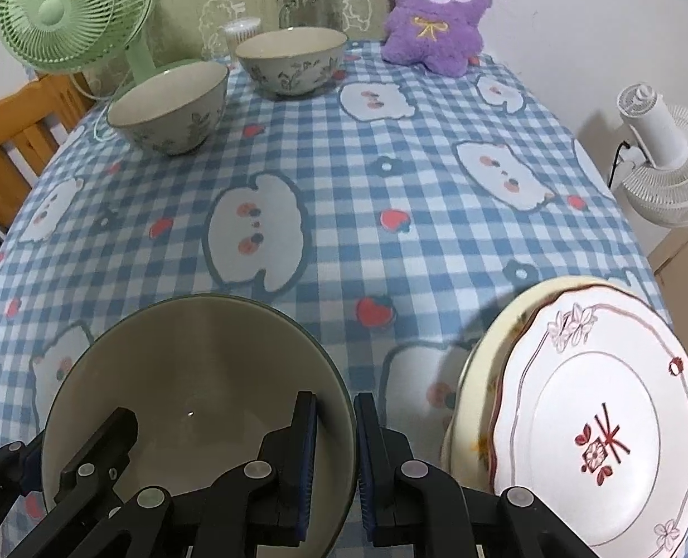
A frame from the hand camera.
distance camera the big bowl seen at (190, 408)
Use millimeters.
145 mm
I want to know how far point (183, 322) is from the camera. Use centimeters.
13.8 cm
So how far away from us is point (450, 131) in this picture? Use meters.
0.320 m
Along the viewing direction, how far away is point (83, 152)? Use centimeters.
33.7 cm
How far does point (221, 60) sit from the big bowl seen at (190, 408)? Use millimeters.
529 mm
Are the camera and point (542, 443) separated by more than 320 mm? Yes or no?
no
